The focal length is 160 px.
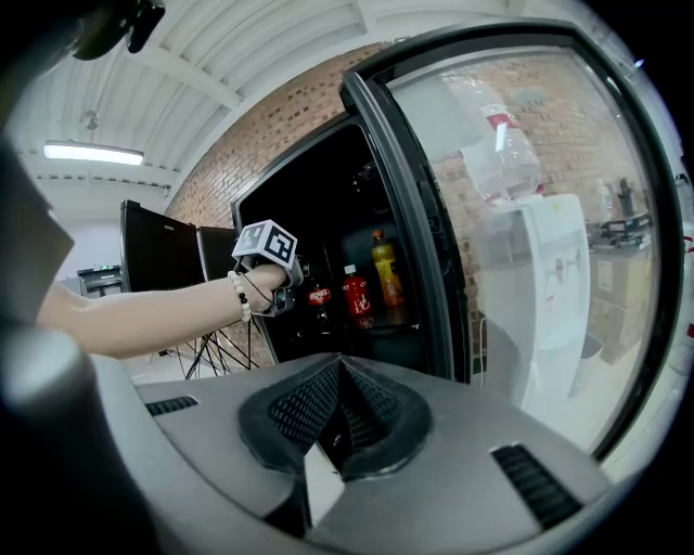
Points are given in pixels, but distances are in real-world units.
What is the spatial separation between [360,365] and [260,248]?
0.737 ft

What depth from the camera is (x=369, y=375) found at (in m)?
0.081

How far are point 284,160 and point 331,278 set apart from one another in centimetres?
42.5

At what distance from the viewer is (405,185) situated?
125 millimetres

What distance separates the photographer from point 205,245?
0.671 meters

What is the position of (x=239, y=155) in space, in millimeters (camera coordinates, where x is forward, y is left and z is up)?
(1052, 919, 1013)

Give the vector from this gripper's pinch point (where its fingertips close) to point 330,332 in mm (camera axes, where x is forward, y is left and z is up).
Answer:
(257, 33, -80)

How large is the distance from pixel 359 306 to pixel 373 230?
25.7cm

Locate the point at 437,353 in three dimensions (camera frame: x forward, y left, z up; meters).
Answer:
(0.133, -0.084, -0.074)

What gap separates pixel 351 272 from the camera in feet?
1.465

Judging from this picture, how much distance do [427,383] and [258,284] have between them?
0.259 meters

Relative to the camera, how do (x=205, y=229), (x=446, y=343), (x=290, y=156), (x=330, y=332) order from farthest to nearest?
(x=205, y=229), (x=330, y=332), (x=290, y=156), (x=446, y=343)

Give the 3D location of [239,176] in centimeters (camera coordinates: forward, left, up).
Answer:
(107.0, 88.2, 80.5)

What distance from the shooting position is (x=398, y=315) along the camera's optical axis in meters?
0.357

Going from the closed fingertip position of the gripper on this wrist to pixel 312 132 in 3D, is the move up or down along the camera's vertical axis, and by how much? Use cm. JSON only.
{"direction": "up", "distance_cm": 27.0}

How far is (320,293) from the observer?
376mm

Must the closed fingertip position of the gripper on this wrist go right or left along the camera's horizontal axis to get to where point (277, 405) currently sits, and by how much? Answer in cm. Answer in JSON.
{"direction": "left", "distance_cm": 2.3}

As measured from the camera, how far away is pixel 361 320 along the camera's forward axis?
394 millimetres

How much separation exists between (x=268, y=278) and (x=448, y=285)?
256mm

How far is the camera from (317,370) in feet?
0.271

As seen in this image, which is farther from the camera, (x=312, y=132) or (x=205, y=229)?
(x=205, y=229)

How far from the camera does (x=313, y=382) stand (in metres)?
0.078

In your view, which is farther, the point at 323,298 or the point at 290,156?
the point at 323,298

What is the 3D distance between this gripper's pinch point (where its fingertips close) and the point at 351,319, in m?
0.322

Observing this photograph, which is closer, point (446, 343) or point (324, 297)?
point (446, 343)

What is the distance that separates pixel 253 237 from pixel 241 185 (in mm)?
1245

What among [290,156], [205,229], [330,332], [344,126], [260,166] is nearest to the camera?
[344,126]
